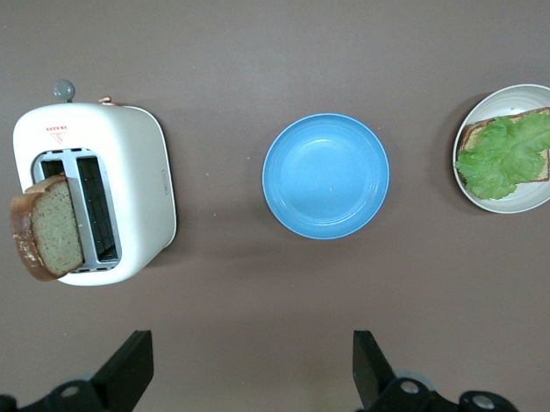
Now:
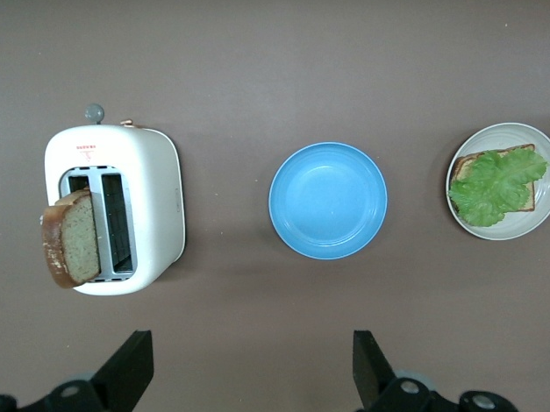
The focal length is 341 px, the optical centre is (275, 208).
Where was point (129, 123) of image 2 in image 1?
[107, 100]
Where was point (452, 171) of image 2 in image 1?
[459, 140]
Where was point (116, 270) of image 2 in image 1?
[101, 259]
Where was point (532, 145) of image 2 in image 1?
[549, 109]
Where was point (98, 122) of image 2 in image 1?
[69, 100]
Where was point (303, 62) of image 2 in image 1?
[294, 25]
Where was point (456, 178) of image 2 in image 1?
[464, 148]
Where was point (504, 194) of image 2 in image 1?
[517, 163]
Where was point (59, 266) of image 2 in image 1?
[33, 259]
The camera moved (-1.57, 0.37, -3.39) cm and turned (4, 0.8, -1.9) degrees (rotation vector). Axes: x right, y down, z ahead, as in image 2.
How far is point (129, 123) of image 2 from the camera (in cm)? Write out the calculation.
In image 1: (107, 100)
Lens distortion: small
With the camera's turn undone = (107, 100) rotated by (-4, -0.8, 1.9) degrees = (108, 120)
Shift in x = 108 - 129 = -21 px
Pixels from centre = 108 - 275 = -167 px
Depth = (focal length · move right - pixels from centre · move ahead) / shift = (341 · (-1.57) - (-167) · (-3.39)) / (-21) = (-535.37 - 566.13) / (-21) = -1101.5 / (-21) = 52.5 cm
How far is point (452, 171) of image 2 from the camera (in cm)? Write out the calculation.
In image 1: (459, 140)
Lens distortion: small
With the camera's turn undone = (459, 140) rotated by (-4, -0.8, 1.9) degrees = (453, 171)
Shift in x = 453 - 452 = 1 px, too small to triangulate
Estimated depth ≈ 57.9 cm
